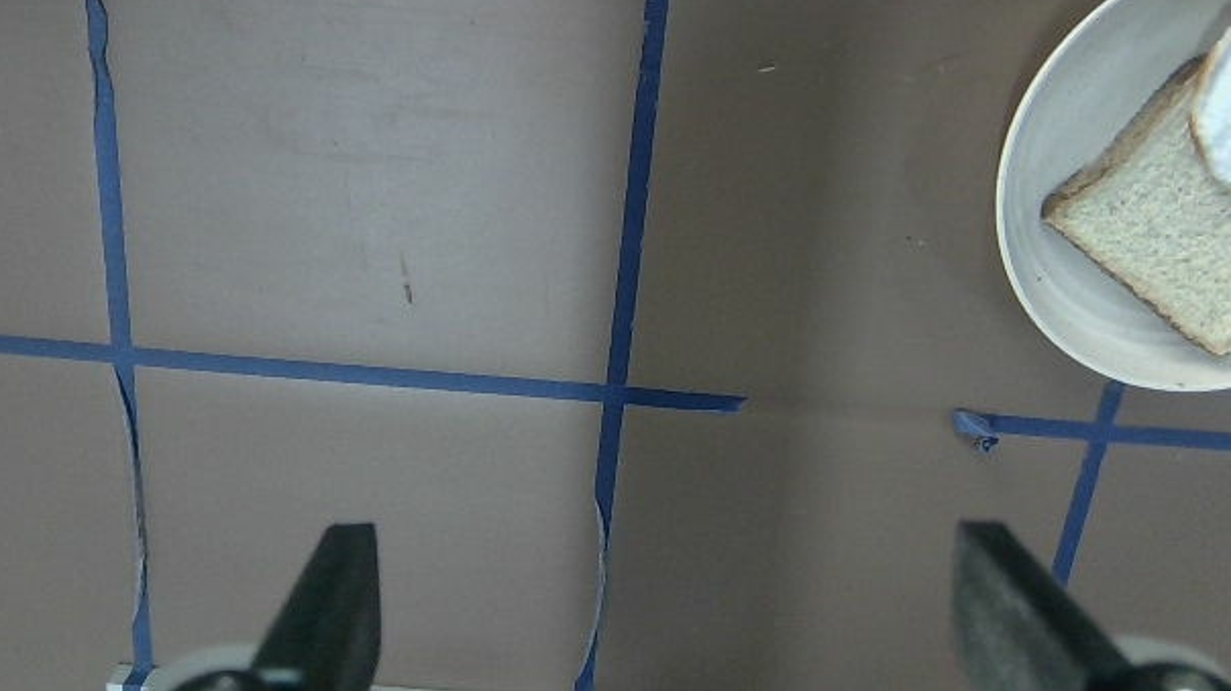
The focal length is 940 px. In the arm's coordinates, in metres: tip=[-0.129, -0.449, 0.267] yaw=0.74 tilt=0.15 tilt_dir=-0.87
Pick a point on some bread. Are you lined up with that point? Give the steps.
Bread: at (1146, 208)
Spot straight below the gripper: (618, 174)
Error right in the image ≈ 0.227 m
Error up in the image ≈ -0.015 m
Image right, in the arm's axes = (cos(yaw), sin(yaw)) = (cos(0.74), sin(0.74)) = (0.738, 0.674)
Image up, in the arm's axes = (-sin(yaw), cos(yaw)) = (-0.674, 0.738)
Move = error right × image right + error up × image up = 0.227 × (0.738, 0.674) + (-0.015) × (-0.674, 0.738) = (0.178, 0.142) m
Goal = tip + move = (-0.129, -0.449) + (0.178, 0.142) = (0.049, -0.307) m
Distance to move = √(0.178² + 0.142²) = 0.228 m
Lined up (within 0.02 m)? 0.228 ≥ 0.02, so no
